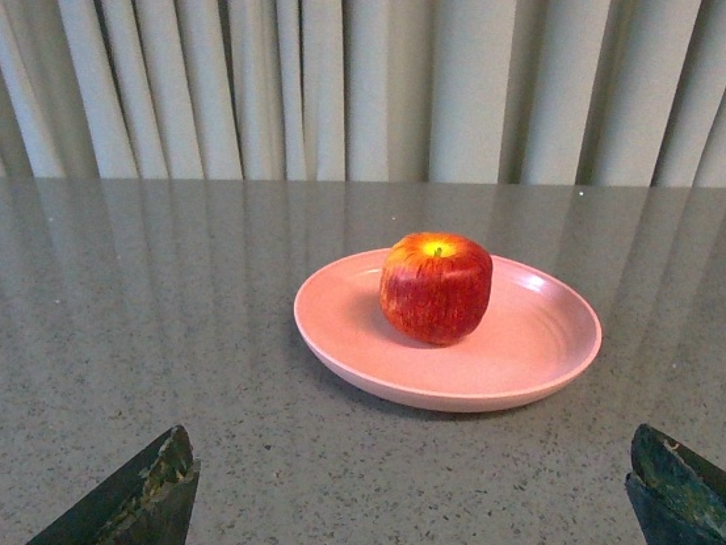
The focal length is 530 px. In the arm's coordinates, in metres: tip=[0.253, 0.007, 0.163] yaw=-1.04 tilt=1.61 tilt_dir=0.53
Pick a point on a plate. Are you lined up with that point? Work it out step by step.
Plate: at (533, 344)
Where the gripper would land if lowered vertically: below the image
Offset right in the image ≈ 0.113 m
Offset up in the image ≈ 0.219 m
Image right, in the arm's axes = (cos(yaw), sin(yaw)) = (cos(-1.04), sin(-1.04)) = (0.506, -0.862)
Image up, in the arm's axes = (-sin(yaw), cos(yaw)) = (0.862, 0.506)
Move = offset right × image right + offset up × image up = 0.113 × (0.506, -0.862) + 0.219 × (0.862, 0.506) = (0.246, 0.013) m
Goal = tip + move = (0.253, 0.007) + (0.246, 0.013) = (0.499, 0.020) m
Distance to move = √(0.246² + 0.013²) = 0.246 m
Lined up (within 0.02 m)? 0.246 ≥ 0.02, so no
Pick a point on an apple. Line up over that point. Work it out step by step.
Apple: at (435, 288)
Where the gripper would land if lowered vertically: below the image
Offset right in the image ≈ 0.040 m
Offset up in the image ≈ 0.201 m
Image right, in the arm's axes = (cos(yaw), sin(yaw)) = (cos(-1.04), sin(-1.04)) = (0.506, -0.862)
Image up, in the arm's axes = (-sin(yaw), cos(yaw)) = (0.862, 0.506)
Move = offset right × image right + offset up × image up = 0.040 × (0.506, -0.862) + 0.201 × (0.862, 0.506) = (0.194, 0.067) m
Goal = tip + move = (0.253, 0.007) + (0.194, 0.067) = (0.447, 0.074) m
Distance to move = √(0.194² + 0.067²) = 0.205 m
Already lined up (within 0.02 m)? 0.205 ≥ 0.02, so no
